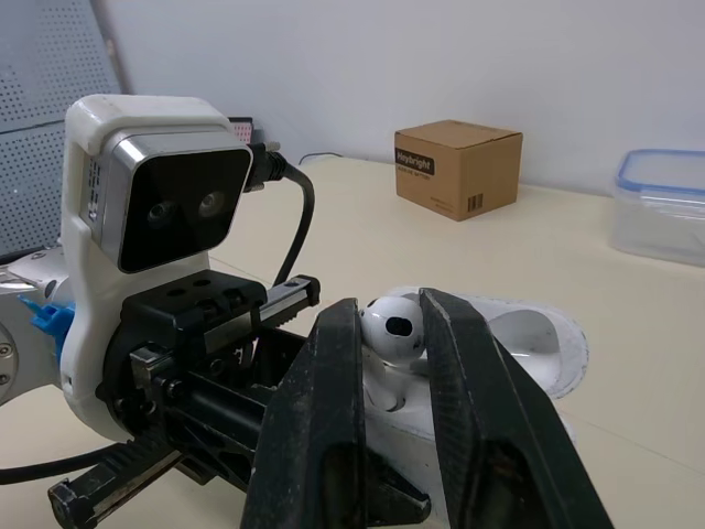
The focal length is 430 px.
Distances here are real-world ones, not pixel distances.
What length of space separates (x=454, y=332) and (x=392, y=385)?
26 millimetres

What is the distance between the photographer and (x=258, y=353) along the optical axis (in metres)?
0.165

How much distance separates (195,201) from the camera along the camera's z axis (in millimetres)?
130

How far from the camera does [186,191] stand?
0.411 feet

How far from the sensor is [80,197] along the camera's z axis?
123 millimetres

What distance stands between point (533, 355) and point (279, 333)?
0.095 meters

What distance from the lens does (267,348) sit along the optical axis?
6.46 inches

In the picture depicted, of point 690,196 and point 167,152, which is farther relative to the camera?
point 690,196

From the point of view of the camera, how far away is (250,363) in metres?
0.162

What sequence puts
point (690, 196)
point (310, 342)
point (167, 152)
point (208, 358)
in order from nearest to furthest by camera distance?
point (310, 342) < point (167, 152) < point (208, 358) < point (690, 196)

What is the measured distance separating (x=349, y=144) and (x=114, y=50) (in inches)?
31.15

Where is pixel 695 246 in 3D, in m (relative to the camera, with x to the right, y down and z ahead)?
(0.331, -0.022, 0.405)

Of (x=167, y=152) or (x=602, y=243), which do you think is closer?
(x=167, y=152)

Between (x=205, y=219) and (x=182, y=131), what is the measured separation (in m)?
0.028

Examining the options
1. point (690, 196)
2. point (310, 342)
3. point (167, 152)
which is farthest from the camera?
point (690, 196)

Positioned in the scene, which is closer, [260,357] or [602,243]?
[260,357]

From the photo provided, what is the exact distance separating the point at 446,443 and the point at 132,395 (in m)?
0.113

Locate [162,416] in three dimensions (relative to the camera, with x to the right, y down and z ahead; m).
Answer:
(-0.056, 0.043, 0.125)

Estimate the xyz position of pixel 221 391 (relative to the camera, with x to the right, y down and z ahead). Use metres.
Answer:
(-0.037, 0.035, 0.124)

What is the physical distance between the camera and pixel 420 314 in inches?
3.69

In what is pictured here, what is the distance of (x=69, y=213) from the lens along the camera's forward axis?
12.3 centimetres

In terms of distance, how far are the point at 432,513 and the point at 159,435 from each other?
0.086 m

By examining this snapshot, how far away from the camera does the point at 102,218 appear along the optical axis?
121 millimetres
